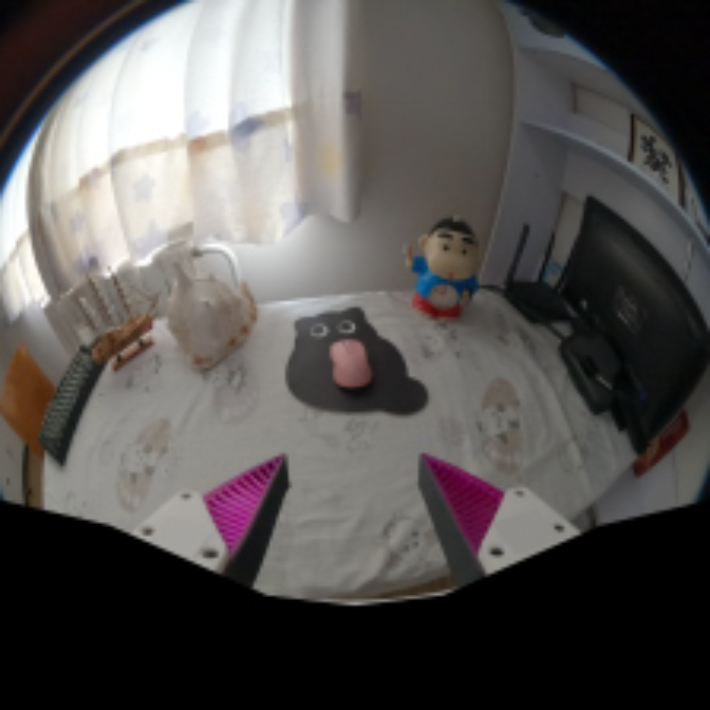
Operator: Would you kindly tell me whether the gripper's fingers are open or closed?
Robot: They are open.
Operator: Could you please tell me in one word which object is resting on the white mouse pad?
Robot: Mouse (the pad is black, not white)
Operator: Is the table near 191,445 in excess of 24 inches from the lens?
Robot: nope
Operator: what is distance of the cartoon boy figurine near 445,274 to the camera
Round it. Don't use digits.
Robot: twenty-two inches
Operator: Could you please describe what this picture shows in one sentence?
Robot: A wide-angle view from above a gripper with two magenta-lined fingers shows a table with a patterned pale cloth, holding a computer mouse on a pad, a cartoon boy figurine, a monitor, a router, a pitcher, a model ship and a keyboard, near a curtained window.
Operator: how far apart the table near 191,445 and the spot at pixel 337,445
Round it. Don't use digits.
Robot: ten inches
